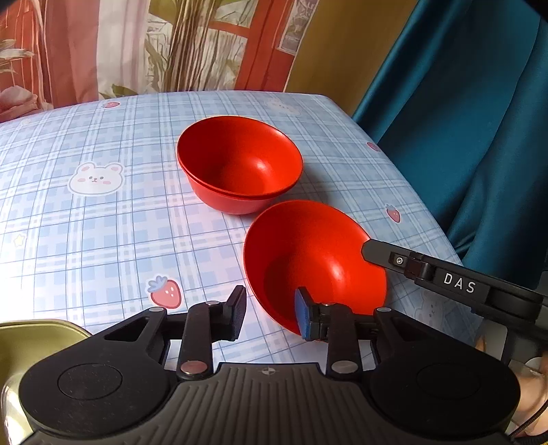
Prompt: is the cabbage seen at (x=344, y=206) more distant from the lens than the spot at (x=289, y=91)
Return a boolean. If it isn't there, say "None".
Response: None

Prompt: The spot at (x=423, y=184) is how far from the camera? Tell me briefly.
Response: The spot at (x=423, y=184) has a depth from the camera of 39.0 centimeters.

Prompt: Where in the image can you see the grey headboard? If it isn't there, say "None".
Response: None

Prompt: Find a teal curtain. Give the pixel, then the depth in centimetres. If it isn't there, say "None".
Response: (x=462, y=119), 28.4 centimeters

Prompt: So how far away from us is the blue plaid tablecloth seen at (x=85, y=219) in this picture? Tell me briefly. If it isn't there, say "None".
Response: The blue plaid tablecloth seen at (x=85, y=219) lies at roughly 19.4 centimeters from the camera.

